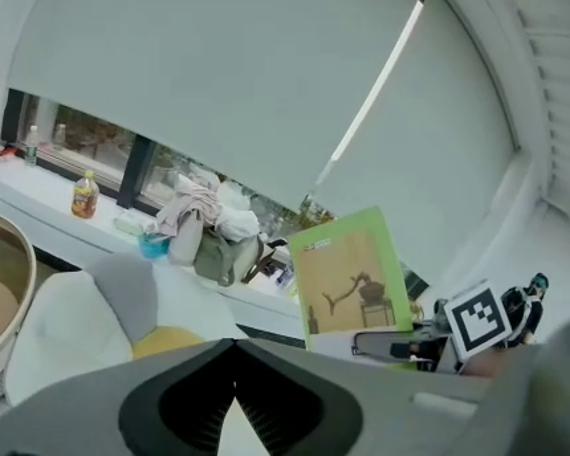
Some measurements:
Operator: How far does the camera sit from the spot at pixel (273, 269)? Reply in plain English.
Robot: The spot at pixel (273, 269) lies at roughly 47.2 in from the camera.
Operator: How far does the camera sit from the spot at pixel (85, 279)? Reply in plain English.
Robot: The spot at pixel (85, 279) lies at roughly 15.3 in from the camera.
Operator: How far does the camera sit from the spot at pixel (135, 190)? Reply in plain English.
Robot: The spot at pixel (135, 190) lies at roughly 32.9 in from the camera.
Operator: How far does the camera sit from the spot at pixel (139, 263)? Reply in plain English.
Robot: The spot at pixel (139, 263) lies at roughly 24.2 in from the camera.
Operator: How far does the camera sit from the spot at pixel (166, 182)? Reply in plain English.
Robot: The spot at pixel (166, 182) lies at roughly 38.9 in from the camera.
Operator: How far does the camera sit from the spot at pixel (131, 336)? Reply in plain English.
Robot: The spot at pixel (131, 336) lies at roughly 20.1 in from the camera.
